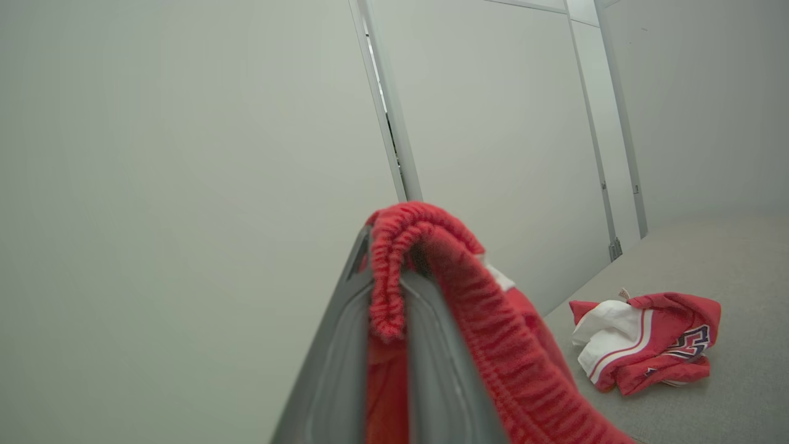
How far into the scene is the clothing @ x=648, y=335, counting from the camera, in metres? 0.418 metres
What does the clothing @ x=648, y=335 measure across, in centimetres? 11.6 centimetres
